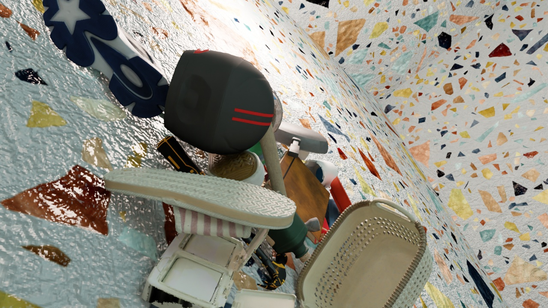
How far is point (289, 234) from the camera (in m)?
0.674
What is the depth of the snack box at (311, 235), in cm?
90.4
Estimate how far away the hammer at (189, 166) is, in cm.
67.1
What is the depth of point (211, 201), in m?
0.491
